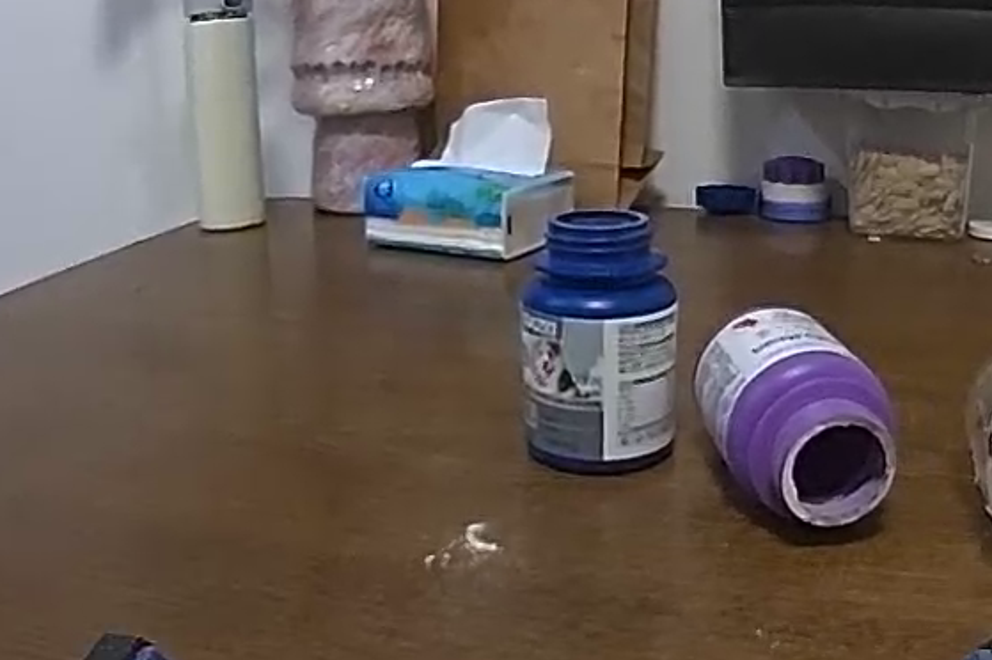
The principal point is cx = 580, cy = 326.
From the gripper camera's point of view, where exactly is the flower vase? Please answer with x, y, z in centimetres using the axes x right, y forward, z up.
Answer:
(-17.8, 92.0, 24.5)
